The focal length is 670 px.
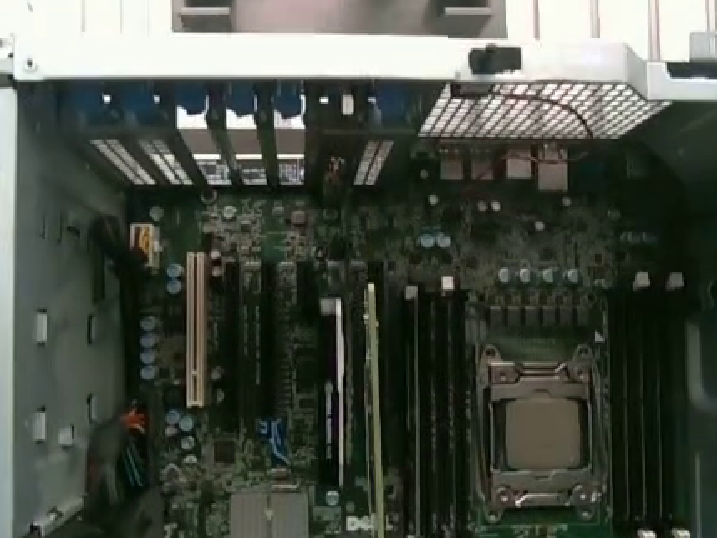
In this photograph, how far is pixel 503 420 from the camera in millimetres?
380

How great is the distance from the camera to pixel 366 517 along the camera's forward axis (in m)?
0.37

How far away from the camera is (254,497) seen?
14.27 inches

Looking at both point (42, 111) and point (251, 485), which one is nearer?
point (42, 111)

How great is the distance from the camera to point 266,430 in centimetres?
36.2

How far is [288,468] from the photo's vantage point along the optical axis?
37.2 cm

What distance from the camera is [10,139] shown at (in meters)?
0.23

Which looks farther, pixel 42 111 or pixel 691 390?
pixel 691 390

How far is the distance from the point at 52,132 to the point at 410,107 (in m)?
0.15

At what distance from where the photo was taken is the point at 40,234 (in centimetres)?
25.8

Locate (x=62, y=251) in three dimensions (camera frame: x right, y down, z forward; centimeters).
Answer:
(-12.7, -0.7, 28.0)

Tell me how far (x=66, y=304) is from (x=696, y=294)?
0.34 m

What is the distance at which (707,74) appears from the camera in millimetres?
275

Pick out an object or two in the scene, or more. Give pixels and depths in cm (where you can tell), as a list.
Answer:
- ram (375, 425)
- socket (540, 431): 37.9 cm

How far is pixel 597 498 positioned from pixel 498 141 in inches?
8.39

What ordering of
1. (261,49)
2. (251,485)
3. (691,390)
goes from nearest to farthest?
(261,49) < (251,485) < (691,390)

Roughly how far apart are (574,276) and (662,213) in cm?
7.1

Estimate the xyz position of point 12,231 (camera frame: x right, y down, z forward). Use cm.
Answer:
(-12.3, -1.3, 23.2)
